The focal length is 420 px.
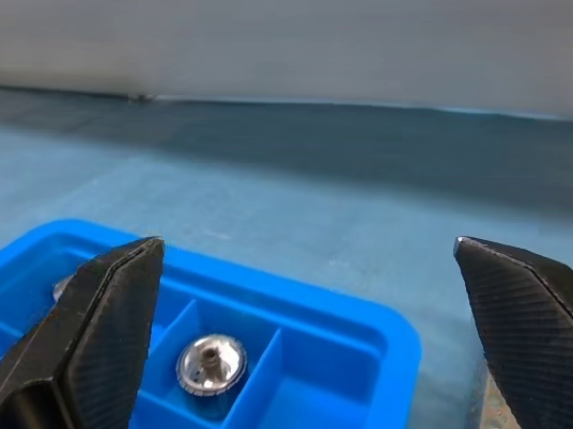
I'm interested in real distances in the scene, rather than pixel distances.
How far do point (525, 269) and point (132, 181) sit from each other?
1.272 ft

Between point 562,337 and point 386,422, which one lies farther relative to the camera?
point 386,422

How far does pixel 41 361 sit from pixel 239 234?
27.0 centimetres

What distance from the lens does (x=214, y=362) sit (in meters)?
0.19

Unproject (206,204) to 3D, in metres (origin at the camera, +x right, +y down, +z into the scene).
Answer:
(-0.070, -0.009, 0.366)

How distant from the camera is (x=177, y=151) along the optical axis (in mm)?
467

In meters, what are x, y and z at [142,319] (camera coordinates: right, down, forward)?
(-0.029, 0.021, 0.083)

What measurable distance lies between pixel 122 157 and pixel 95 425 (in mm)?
439

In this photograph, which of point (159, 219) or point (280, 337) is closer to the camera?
point (280, 337)

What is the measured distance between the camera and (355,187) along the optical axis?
1.225ft

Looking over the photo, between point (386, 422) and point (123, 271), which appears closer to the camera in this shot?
point (123, 271)

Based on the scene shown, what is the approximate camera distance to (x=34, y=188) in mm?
412

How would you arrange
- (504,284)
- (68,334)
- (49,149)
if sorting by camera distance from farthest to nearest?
(49,149) > (504,284) > (68,334)

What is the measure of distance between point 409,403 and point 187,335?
108 millimetres

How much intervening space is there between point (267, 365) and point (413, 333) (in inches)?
2.47

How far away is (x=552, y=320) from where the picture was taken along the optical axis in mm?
72

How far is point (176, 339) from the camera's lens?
20.1cm

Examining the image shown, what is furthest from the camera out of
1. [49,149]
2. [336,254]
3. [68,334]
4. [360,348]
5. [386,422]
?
[49,149]

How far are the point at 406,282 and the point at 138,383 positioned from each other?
21.7cm

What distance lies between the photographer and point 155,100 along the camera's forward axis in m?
0.62

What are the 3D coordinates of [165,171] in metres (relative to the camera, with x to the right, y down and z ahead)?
(-0.125, -0.045, 0.425)

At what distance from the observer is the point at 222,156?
446 mm

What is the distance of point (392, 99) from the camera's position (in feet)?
1.69
